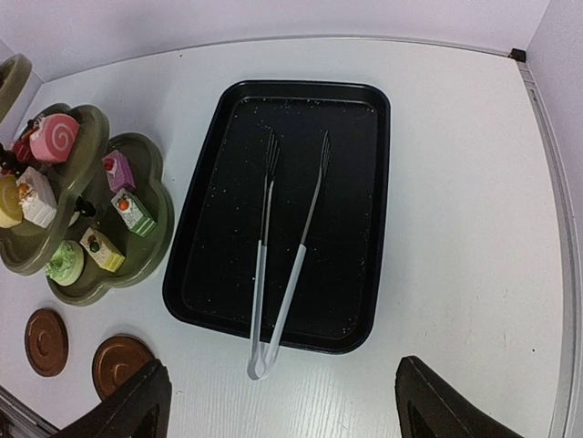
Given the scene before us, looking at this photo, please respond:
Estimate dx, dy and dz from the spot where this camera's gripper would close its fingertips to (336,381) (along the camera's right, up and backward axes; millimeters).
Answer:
(56, -122, -210)

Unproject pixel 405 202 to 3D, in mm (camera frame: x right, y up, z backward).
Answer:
(145, 21, -357)

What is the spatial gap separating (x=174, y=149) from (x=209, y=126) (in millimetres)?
62

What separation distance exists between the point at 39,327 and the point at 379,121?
0.601 metres

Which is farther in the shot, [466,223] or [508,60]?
[508,60]

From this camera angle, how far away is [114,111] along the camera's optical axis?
504 mm

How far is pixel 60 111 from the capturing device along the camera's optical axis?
12.99 inches

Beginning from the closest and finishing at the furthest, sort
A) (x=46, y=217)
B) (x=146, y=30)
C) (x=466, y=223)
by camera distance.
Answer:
1. (x=46, y=217)
2. (x=466, y=223)
3. (x=146, y=30)

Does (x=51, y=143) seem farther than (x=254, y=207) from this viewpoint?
No

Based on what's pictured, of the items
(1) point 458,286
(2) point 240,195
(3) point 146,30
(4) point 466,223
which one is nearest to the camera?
(1) point 458,286

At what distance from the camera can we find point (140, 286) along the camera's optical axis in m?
0.378

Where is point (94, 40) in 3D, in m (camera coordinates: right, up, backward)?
(-0.418, 0.392, -0.520)

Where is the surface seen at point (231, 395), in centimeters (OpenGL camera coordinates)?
(-6.1, -20.0, -31.5)

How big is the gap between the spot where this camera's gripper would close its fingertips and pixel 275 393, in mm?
257

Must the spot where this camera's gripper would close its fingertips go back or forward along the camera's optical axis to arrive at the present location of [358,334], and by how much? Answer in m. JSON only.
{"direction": "forward", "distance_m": 0.214}

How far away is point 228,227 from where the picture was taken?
383mm

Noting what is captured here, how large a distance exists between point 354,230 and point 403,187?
0.272 ft

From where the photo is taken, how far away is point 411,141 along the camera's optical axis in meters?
0.383

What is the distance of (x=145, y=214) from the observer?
0.375 meters

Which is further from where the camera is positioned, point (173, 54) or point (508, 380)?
point (173, 54)

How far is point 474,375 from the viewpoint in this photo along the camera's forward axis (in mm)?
276

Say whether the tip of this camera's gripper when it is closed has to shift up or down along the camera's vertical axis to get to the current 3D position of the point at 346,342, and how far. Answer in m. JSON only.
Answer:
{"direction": "down", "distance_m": 0.077}

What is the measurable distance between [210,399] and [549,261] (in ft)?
1.476

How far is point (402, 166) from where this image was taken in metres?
0.374

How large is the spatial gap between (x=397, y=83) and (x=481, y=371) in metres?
0.404

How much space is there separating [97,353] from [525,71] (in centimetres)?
81.8

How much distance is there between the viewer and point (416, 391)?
81 millimetres
